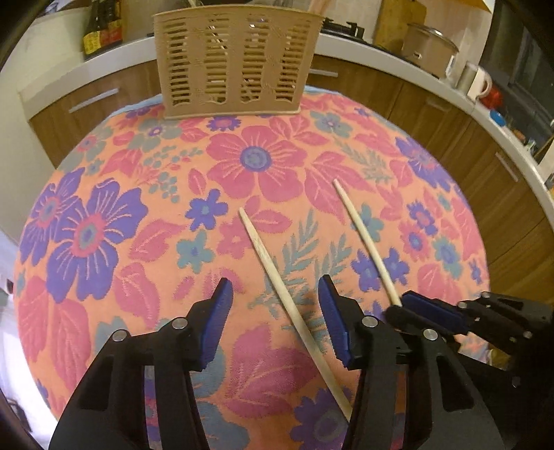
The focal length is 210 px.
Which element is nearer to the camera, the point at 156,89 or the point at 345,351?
the point at 345,351

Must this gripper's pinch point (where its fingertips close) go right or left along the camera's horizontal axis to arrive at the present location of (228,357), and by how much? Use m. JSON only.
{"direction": "left", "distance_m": 0.029}

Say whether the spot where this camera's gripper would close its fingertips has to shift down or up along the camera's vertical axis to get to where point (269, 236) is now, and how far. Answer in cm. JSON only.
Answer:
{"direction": "up", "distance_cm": 3.0}

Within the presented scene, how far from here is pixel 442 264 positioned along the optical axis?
0.163 meters

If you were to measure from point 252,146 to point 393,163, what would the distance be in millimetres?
176

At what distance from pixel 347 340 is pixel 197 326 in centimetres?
5.7

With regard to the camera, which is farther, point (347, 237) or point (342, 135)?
point (342, 135)

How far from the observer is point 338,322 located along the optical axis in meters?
0.083

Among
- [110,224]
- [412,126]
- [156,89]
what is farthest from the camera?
[412,126]

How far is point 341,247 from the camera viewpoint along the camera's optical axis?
0.517ft

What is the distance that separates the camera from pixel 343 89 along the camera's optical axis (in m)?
0.433

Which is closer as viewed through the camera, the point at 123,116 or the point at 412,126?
the point at 123,116

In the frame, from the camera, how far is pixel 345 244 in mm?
159

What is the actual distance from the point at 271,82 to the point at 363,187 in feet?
0.536

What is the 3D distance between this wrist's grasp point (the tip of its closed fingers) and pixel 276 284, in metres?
0.004

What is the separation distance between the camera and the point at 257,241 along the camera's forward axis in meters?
0.149

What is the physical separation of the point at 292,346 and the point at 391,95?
2.149 ft

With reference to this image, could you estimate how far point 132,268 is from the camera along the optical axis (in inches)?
4.93

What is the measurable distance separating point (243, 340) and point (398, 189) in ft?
0.695

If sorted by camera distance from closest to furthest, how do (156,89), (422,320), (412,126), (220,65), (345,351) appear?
(345,351) → (422,320) → (220,65) → (156,89) → (412,126)

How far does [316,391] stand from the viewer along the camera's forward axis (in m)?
0.102

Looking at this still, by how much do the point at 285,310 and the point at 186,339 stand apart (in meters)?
0.075

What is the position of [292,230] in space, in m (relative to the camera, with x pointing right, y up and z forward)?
(0.012, 0.000, 0.160)

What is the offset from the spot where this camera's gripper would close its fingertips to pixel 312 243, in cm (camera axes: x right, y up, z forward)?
(2.7, 2.4, 2.6)

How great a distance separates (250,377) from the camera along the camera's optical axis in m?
0.103

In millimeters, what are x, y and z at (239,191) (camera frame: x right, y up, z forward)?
(-31, 32, 173)

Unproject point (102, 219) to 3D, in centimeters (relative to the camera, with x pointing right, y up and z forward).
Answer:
(-15.2, 0.8, 13.9)
